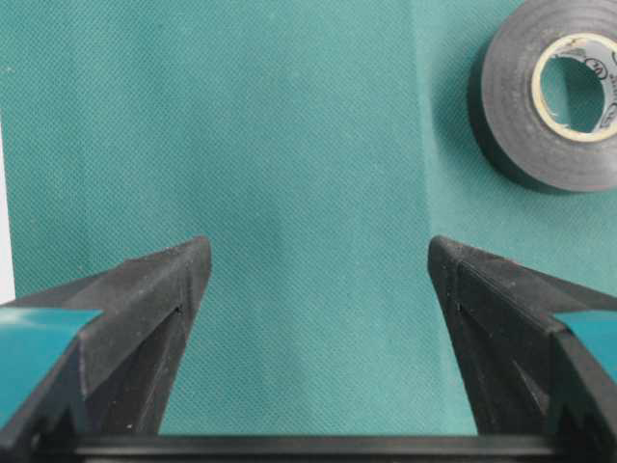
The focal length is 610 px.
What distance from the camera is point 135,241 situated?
21.3 centimetres

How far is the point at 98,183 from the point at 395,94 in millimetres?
109

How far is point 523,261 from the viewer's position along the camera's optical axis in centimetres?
21.9

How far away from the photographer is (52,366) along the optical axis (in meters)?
0.092

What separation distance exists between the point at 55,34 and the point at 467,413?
19.7 cm

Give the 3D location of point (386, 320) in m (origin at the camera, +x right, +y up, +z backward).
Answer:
(0.031, -0.033, -0.217)

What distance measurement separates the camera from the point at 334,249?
0.712ft

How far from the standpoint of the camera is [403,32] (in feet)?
0.723

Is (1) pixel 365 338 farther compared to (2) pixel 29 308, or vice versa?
(1) pixel 365 338

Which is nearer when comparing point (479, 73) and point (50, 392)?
point (50, 392)

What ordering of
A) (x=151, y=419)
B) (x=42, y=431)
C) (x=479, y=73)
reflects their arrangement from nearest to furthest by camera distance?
(x=42, y=431) → (x=151, y=419) → (x=479, y=73)

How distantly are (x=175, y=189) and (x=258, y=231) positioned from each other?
32 millimetres

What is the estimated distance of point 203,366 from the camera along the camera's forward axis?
0.213m

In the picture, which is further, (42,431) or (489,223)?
(489,223)

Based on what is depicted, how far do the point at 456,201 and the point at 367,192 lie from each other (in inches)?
1.26

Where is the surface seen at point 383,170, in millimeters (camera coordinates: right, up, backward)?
(30, 20, -219)

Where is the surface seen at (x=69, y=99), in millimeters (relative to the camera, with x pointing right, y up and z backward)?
(-80, 45, -214)

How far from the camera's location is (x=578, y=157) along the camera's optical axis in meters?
0.202

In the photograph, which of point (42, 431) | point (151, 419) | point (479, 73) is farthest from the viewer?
point (479, 73)

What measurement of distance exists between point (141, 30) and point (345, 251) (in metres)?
0.106

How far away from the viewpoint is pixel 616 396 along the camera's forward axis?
0.079 metres

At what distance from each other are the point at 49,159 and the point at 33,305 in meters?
0.115

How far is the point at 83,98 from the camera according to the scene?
8.43 inches
